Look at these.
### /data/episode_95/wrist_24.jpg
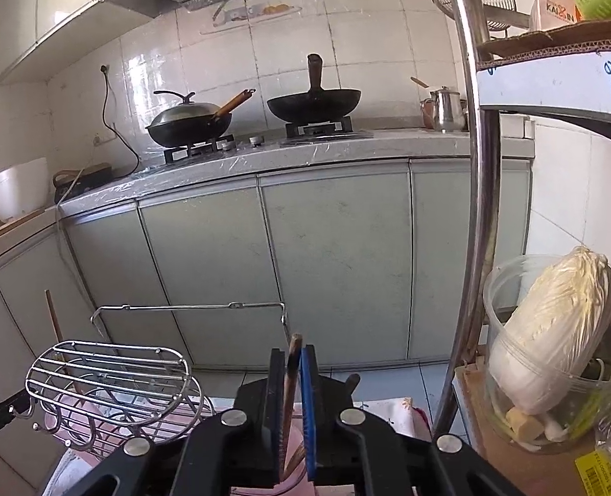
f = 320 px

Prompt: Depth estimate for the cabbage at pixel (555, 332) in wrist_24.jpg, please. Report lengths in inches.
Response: 8.9 inches.

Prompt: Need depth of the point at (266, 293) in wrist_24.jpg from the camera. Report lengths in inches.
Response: Close to 36.9 inches.

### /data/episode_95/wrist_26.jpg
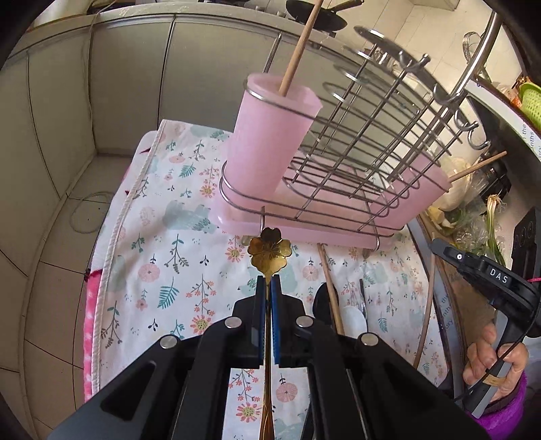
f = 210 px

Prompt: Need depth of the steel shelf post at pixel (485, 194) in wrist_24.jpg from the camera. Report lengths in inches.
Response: It's roughly 12.2 inches from the lens.

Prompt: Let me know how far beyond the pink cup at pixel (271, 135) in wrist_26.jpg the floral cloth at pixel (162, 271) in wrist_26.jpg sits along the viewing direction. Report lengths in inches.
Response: About 1.6 inches.

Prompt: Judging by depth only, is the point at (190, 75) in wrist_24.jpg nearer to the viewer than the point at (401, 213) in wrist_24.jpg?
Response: No.

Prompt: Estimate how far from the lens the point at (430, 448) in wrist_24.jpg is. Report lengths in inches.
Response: 2.5 inches.

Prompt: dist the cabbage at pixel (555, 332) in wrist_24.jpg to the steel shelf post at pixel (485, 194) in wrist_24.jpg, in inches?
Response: Estimated: 6.6 inches.

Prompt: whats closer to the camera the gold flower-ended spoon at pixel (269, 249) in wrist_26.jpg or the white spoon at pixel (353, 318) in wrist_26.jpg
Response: the gold flower-ended spoon

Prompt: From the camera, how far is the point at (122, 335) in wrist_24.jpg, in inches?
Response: 42.9 inches, roughly.

